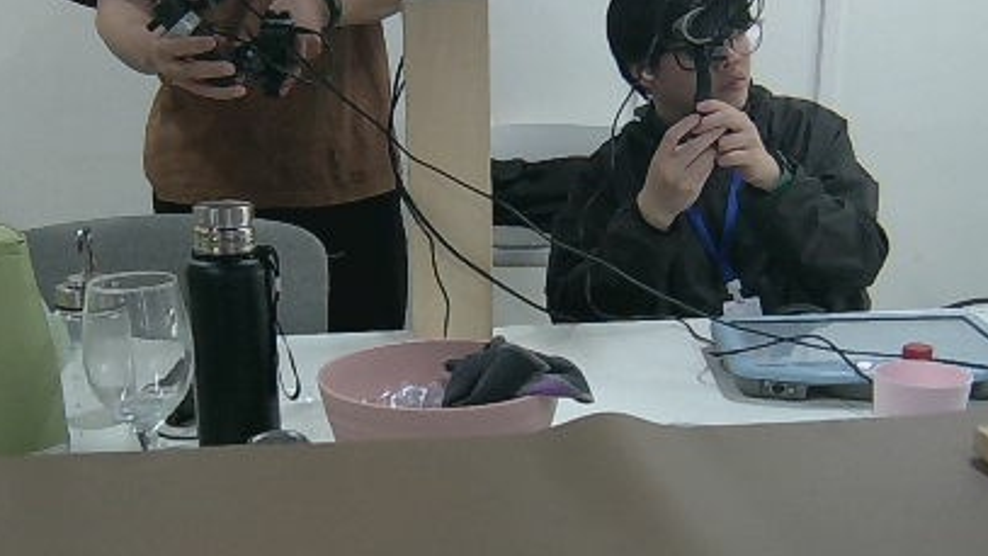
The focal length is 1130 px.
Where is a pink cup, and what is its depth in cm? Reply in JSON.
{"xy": [906, 384], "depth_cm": 89.6}
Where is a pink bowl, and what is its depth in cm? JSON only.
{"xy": [367, 365], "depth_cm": 96.1}
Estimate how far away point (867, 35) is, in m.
2.65
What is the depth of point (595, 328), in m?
1.42
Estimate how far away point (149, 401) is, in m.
0.81
